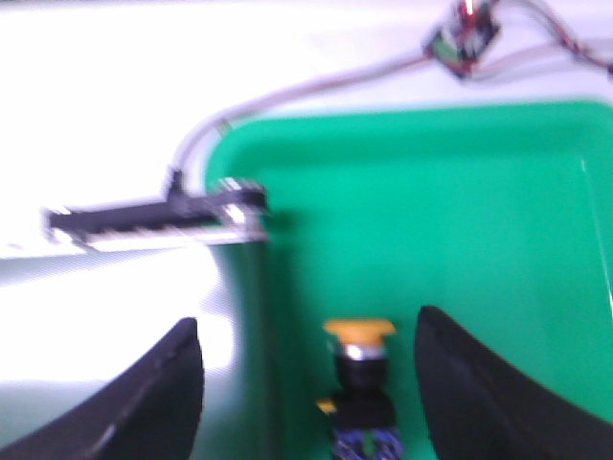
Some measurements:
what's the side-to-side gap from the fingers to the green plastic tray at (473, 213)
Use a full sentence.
The side-to-side move that centers the gripper on the green plastic tray at (473, 213) is 10.1 centimeters to the right.
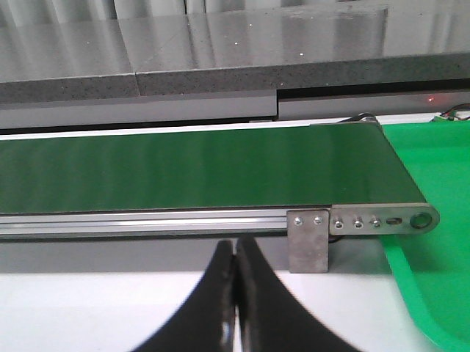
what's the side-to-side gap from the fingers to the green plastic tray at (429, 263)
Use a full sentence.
The side-to-side move that centers the gripper on the green plastic tray at (429, 263) is 16.3 centimeters to the right.
